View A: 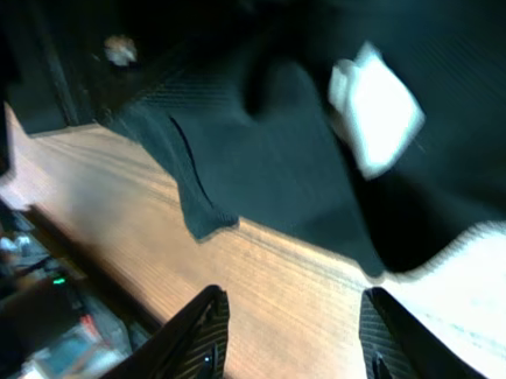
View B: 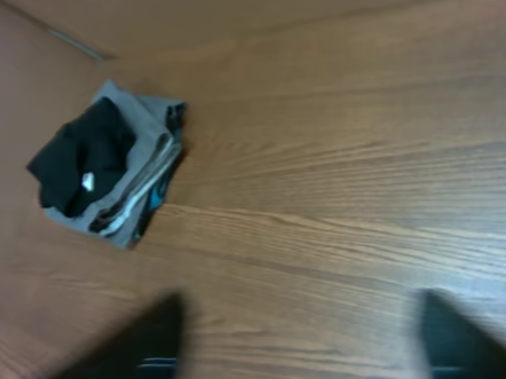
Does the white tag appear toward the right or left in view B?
Left.
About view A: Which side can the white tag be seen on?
Right.
